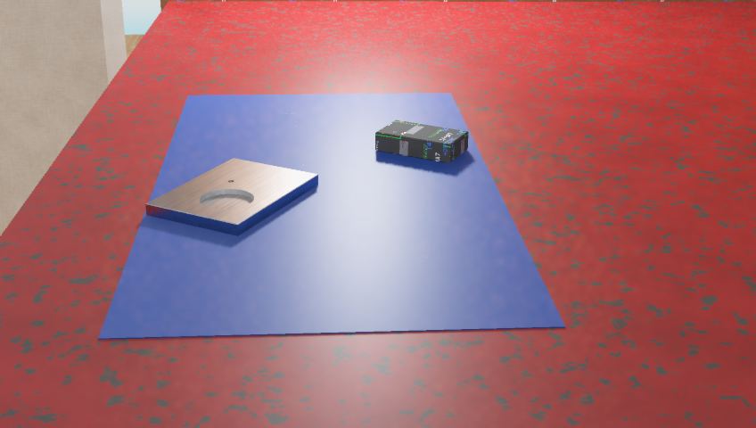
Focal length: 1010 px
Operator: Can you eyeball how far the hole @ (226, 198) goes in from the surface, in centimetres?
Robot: 0.4 cm.
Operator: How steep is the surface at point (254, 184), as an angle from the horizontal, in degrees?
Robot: 0°.
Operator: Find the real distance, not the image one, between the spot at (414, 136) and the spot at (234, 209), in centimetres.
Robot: 19.6 cm.
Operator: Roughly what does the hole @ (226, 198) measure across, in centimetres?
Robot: 4.0 cm.
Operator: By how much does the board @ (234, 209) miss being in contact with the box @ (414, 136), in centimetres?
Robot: 9.4 cm.
